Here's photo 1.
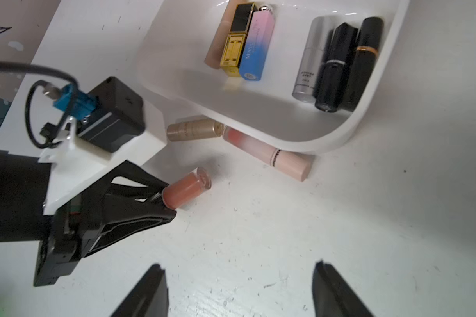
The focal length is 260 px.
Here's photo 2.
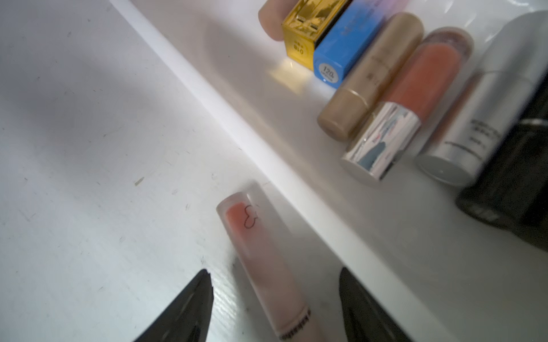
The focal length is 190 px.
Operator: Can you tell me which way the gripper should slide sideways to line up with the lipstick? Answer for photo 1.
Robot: right
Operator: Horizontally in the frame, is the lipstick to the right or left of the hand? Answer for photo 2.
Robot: right
